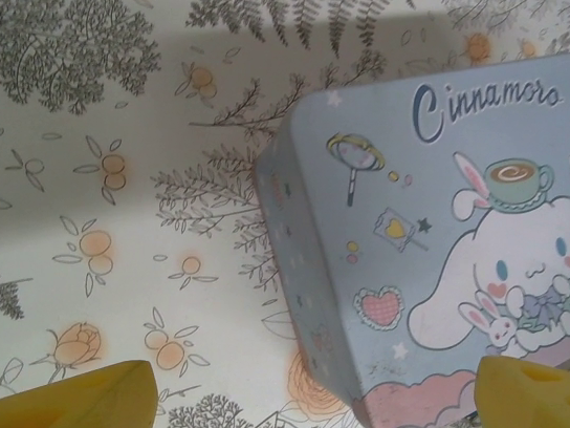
The tin box @ (440, 164) lies at a distance from the point at (78, 241) of about 6.2 inches.
The point at (301, 311) lies at roughly 7.2 inches from the camera.
From the viewpoint of this photo, the point at (372, 45) is 9.5 inches away.
The depth gap between the point at (390, 291) and the farther point at (80, 79) is 2.1 inches.
The camera depth at the tin box @ (440, 164) is 6.1 inches.
In camera coordinates, the point at (18, 11) has a depth of 7.5 inches.
Out of the point at (78, 241) and the point at (408, 166), closest to the camera is the point at (408, 166).
